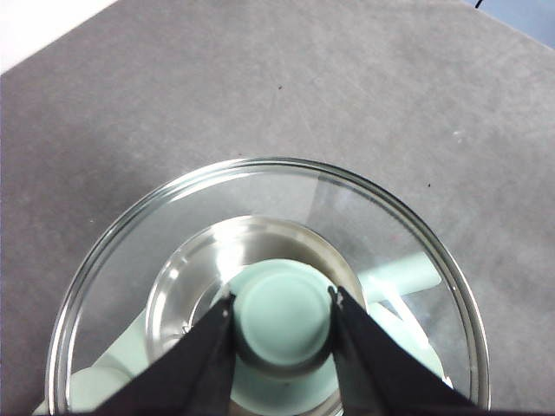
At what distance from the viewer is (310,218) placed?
0.466 metres

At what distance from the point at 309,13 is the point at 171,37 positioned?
0.729 feet

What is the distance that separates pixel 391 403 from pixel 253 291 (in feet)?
0.161

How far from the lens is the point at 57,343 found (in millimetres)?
140

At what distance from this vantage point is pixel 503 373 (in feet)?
1.370

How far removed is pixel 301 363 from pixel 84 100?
517 mm

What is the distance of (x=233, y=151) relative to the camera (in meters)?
0.501

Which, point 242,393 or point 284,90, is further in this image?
point 284,90

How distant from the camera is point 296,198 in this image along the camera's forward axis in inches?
18.73

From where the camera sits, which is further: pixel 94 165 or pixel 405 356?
pixel 94 165

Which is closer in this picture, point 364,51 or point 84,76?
point 84,76

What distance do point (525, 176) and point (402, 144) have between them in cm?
17.2

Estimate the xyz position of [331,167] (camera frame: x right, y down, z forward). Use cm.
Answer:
(2.2, -1.9, 18.0)

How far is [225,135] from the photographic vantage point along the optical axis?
510mm

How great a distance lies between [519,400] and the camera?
40.6 cm

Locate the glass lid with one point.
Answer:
(261, 195)

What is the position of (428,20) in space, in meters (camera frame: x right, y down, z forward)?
(0.241, -0.314, 0.660)

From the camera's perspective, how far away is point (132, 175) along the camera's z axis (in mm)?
470
